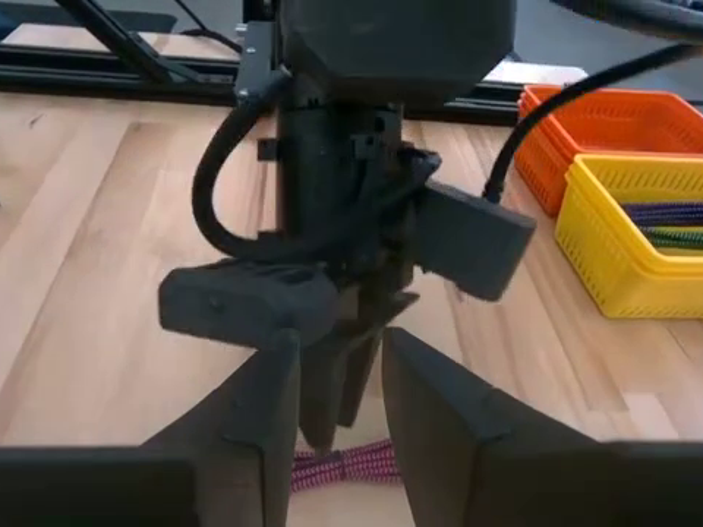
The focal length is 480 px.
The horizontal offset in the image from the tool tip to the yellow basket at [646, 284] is 208 millimeters to the right.
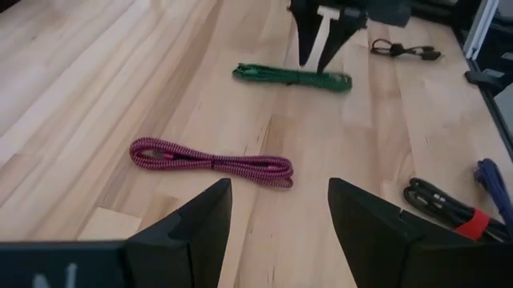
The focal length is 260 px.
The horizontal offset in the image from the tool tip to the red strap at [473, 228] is 205 millimeters to the right.
